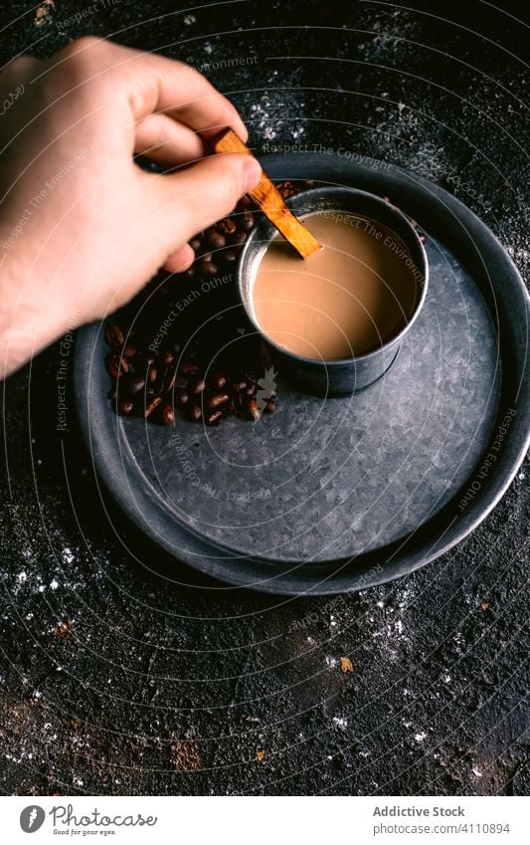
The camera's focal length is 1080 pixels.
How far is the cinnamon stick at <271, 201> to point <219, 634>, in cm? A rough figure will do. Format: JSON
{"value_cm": 20}
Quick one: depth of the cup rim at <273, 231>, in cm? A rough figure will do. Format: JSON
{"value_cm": 47}
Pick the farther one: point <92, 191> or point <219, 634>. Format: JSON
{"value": "point <219, 634>"}
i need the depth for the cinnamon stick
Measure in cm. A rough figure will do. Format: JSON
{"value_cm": 47}
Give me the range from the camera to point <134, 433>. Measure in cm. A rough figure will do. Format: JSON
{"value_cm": 51}
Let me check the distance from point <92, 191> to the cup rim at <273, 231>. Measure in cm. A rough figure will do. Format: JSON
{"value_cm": 8}
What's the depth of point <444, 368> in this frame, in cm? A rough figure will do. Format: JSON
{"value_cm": 51}
